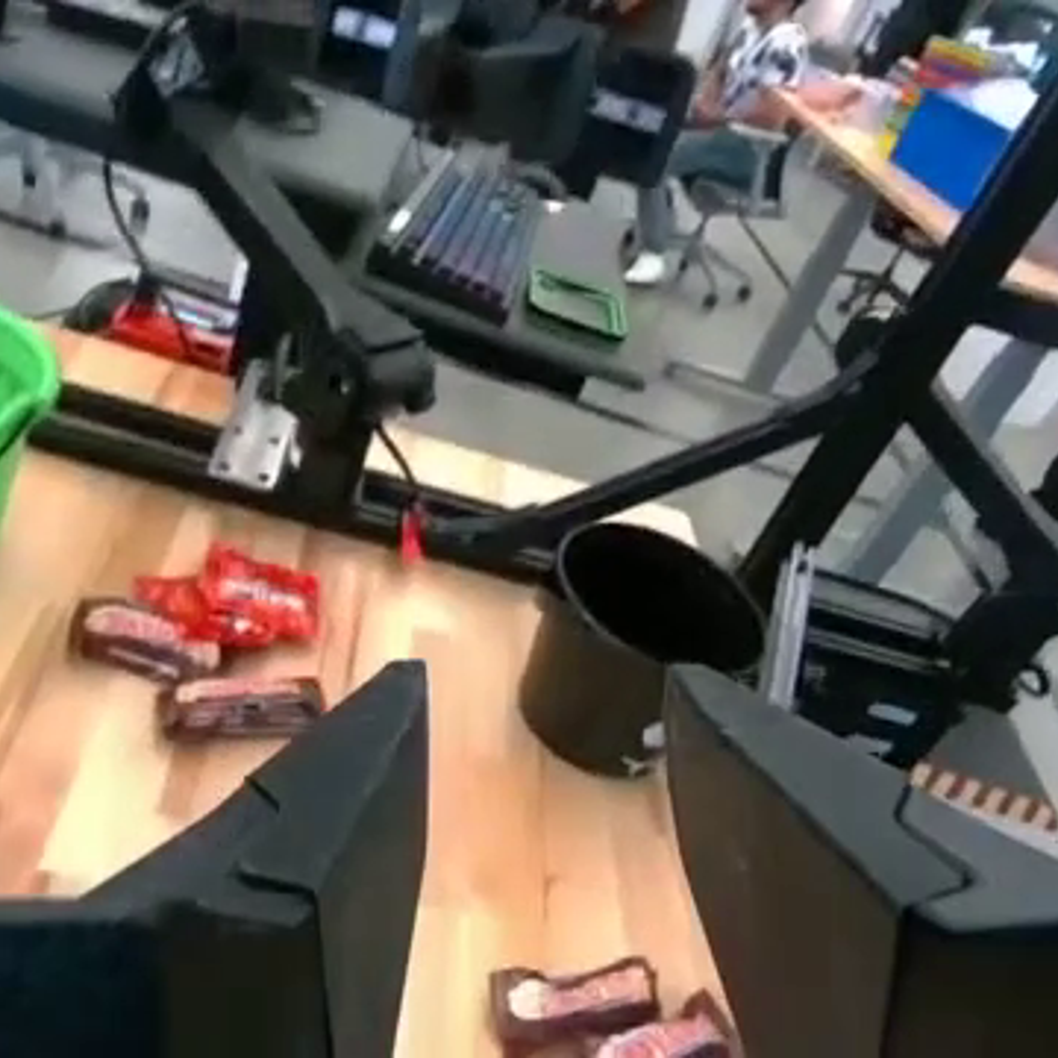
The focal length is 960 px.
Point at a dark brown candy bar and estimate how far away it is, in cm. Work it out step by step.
Pixel: (124, 636)
Opposite edges: (76, 620), (220, 662)
Size in pixels = sqrt((220 - 76)**2 + (662 - 620)**2) = 150 px
Actual size ~ 8.6 cm
Distance = focal length * actual size / size in pixels = 960 * 8.6 / 150 = 55.0 cm
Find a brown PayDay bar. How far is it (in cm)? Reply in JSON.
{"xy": [603, 1000], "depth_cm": 47.3}
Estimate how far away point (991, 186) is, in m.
0.596
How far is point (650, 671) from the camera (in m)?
0.554
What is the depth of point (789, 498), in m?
0.730
